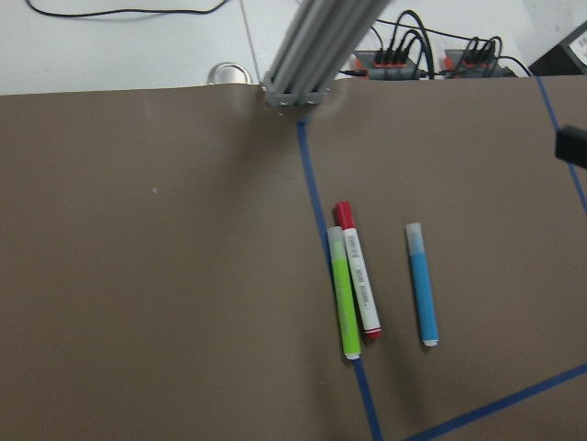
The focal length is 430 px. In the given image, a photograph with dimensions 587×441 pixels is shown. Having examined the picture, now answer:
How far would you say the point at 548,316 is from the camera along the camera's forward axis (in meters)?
0.500

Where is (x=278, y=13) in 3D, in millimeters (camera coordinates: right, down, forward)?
(-23, -318, 648)

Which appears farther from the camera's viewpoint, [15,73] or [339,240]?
[15,73]

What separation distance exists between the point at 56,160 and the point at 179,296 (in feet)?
0.551

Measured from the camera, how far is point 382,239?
1.529 ft

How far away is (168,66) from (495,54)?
22.34 inches

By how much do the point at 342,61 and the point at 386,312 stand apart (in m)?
0.260

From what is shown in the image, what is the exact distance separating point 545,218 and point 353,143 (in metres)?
0.272

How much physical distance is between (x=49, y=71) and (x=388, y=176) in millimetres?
431

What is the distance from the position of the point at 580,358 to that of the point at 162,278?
0.479 meters

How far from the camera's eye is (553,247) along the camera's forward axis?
533 millimetres

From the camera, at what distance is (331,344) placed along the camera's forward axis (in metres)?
0.415

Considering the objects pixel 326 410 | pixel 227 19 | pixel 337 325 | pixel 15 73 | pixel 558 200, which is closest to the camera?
pixel 326 410

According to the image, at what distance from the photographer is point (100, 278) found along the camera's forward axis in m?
0.372

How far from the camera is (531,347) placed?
18.92 inches

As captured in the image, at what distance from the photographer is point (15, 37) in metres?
0.519

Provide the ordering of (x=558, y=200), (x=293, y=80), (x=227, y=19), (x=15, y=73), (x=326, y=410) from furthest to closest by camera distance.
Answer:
(x=227, y=19), (x=558, y=200), (x=15, y=73), (x=293, y=80), (x=326, y=410)

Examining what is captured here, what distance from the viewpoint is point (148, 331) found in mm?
371

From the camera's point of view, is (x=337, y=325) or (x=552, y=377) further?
(x=552, y=377)

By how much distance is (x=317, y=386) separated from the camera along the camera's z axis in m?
0.400

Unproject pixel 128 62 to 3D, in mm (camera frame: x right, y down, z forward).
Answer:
(-214, -207, 552)

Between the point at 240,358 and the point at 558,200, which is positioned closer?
the point at 240,358

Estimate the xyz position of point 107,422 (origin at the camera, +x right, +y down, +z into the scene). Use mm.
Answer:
(-150, 161, 343)
